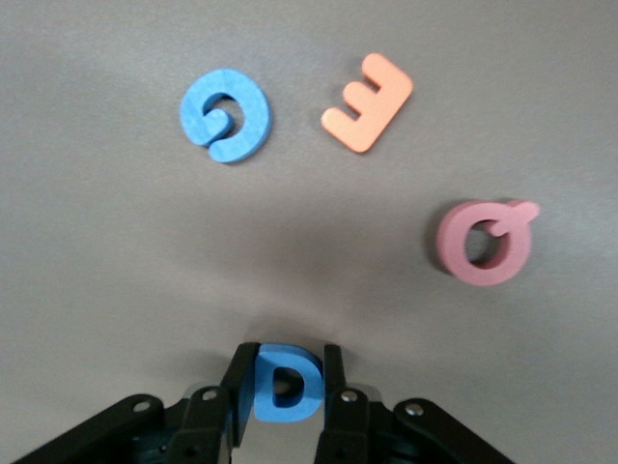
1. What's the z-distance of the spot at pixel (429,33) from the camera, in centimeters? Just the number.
13.6
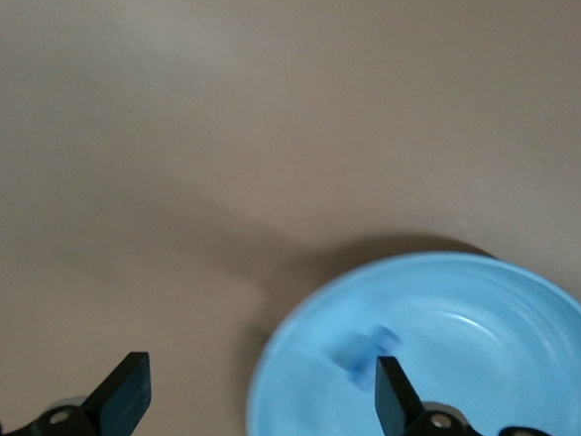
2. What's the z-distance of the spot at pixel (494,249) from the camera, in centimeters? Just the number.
21.2
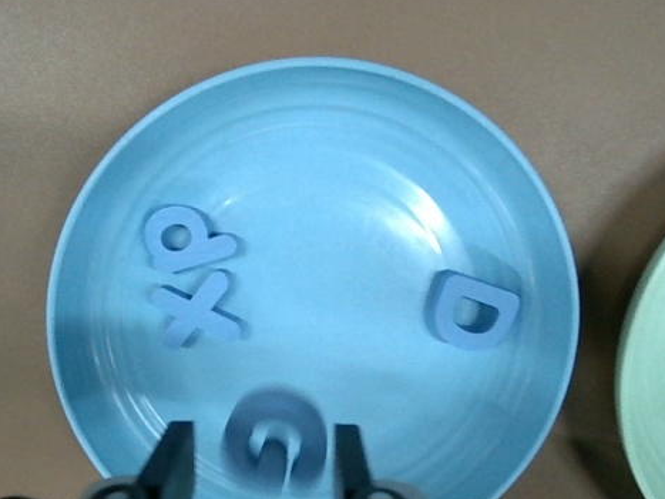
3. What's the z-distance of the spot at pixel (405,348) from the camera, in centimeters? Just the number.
23.2
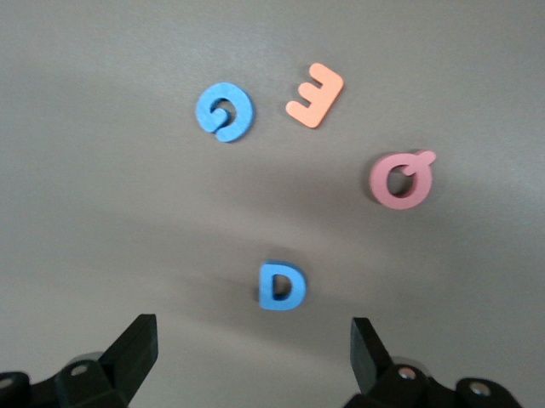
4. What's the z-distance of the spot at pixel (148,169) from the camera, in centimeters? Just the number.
20.8
